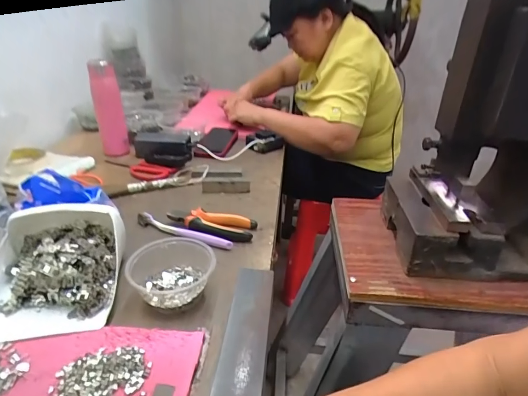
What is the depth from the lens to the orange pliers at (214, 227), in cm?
60.2
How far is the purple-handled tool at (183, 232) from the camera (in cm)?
58.7
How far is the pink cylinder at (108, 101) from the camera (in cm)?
86.2
